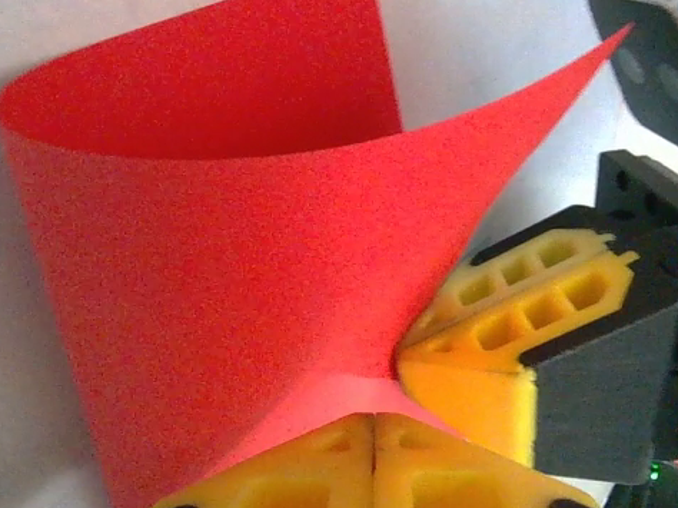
What's the camera depth reading for the spot at (308, 122), in centimeters? Round it. Reply in plain English. The camera is 12 centimetres from the spot at (308, 122).
I want the depth gap: how far behind the spot at (37, 319) is the spot at (561, 374), in centimeters? Round it. Reply in plain English. I'd say 4 centimetres.
Quick one: depth of the spot at (472, 20), in centimeters? Round it. Reply in plain English. It's about 15 centimetres away.
Camera-to-spot at (605, 281) range, in centimeters? Round it. Reply in plain English. I'd estimate 13 centimetres.
Work out how far the spot at (668, 430) is from the camera's viewpoint. Measure in centimeters. Round it. Reply in plain English. It's roughly 14 centimetres from the lens.
depth of the spot at (559, 418)
Measure in centimeters. Round it. Reply in plain English. About 13 centimetres from the camera.
In three-dimensional space, how far apart are the spot at (605, 281) and the spot at (668, 430), in centimeters? Round it. Reply in plain English. Approximately 5 centimetres.
